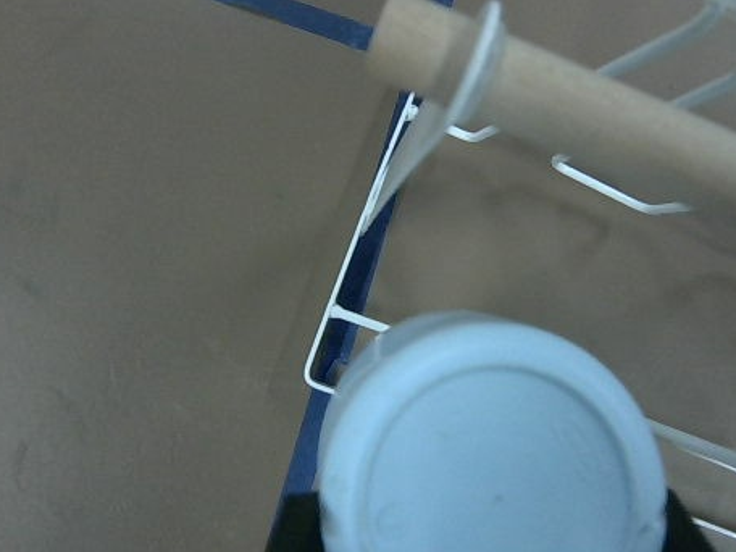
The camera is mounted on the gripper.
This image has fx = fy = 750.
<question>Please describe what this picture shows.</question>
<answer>A pale blue, round object is seen close up in front of a white wire rack and a wooden rod, above a brownish surface marked with blue strips.</answer>
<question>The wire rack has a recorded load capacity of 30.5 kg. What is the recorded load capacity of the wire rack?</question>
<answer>30.5 kg</answer>
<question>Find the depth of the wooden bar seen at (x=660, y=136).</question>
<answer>Around 10.5 cm.</answer>
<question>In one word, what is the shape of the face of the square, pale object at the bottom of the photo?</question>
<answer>Round</answer>
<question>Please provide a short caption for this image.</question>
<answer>Round object above a wire rack</answer>
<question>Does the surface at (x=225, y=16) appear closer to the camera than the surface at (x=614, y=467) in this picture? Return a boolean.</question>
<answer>False</answer>
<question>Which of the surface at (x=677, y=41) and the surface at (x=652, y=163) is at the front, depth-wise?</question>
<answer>The surface at (x=652, y=163).</answer>
